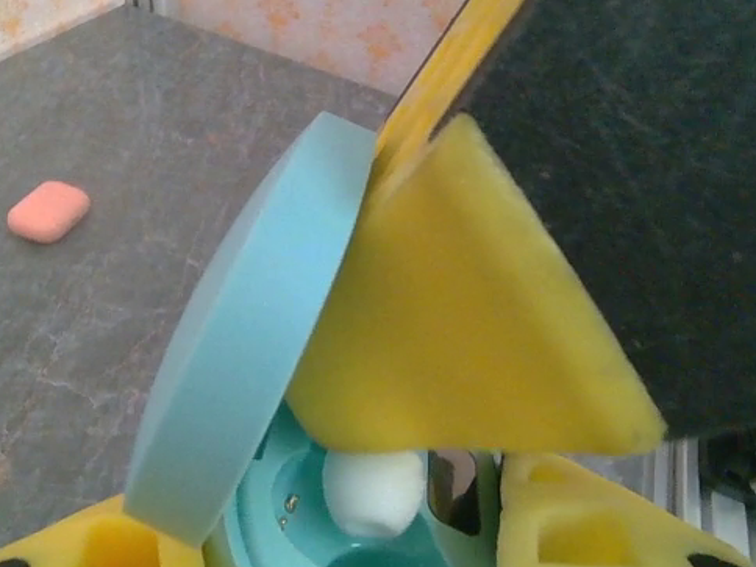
Query: How wide is the closed coral-pink case seen at (49, 211), so I know how far to open the claw, in millimeters? No need to be exact.
Result: 60 mm.
Query: What is the depth value of the closed coral-pink case seen at (49, 211), in millimeters? No need to be exact.
Result: 475 mm.
Query: How far does the pale teal earbud seen at (377, 491) lie from the point of view of this shot, in millimeters? No need to be exact.
Result: 70 mm.
